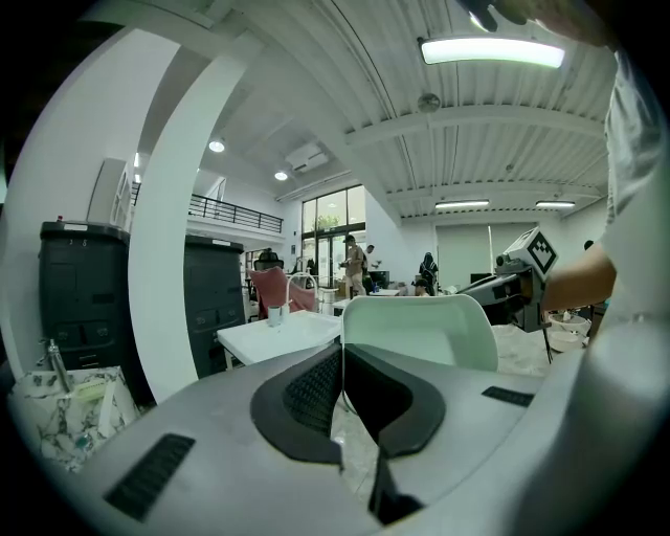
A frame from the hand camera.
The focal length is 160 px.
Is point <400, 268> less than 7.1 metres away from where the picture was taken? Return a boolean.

true

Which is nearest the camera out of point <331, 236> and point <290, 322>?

point <290, 322>

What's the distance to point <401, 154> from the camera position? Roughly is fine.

about 2.0 metres

